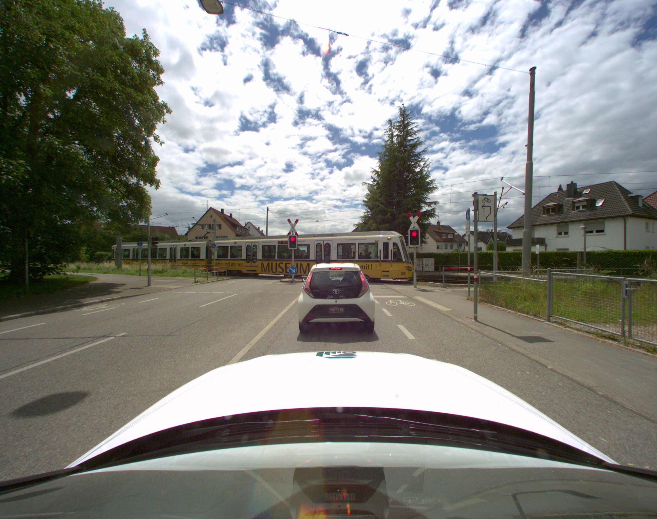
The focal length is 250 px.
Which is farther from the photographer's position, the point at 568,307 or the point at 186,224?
the point at 186,224

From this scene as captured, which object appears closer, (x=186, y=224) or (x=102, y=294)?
(x=102, y=294)

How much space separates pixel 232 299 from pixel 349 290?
6353mm

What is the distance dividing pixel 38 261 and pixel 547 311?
22.3 m

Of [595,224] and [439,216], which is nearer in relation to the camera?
[439,216]

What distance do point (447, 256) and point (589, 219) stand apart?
18.5 metres

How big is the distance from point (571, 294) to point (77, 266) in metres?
39.6

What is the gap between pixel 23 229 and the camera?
10.2 m

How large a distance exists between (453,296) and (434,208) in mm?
17170

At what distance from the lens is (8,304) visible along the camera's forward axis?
335 inches

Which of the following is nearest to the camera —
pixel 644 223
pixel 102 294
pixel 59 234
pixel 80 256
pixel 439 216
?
pixel 102 294

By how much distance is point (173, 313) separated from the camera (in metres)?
7.24

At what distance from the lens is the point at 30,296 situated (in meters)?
10.1

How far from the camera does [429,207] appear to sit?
27.6m

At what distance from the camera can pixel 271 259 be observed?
21.3m

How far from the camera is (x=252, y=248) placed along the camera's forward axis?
72.4 feet

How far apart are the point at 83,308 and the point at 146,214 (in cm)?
939

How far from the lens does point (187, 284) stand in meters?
15.7

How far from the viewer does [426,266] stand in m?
26.1

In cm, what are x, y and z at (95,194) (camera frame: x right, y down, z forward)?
(-1006, -266, 1040)

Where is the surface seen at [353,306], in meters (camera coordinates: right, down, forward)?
(0.41, 0.97, 5.00)

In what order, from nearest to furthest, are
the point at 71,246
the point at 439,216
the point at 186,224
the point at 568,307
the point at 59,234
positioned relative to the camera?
the point at 568,307 → the point at 59,234 → the point at 71,246 → the point at 439,216 → the point at 186,224

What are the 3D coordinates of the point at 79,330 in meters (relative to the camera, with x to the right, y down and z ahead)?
(-5.72, 1.62, 5.55)
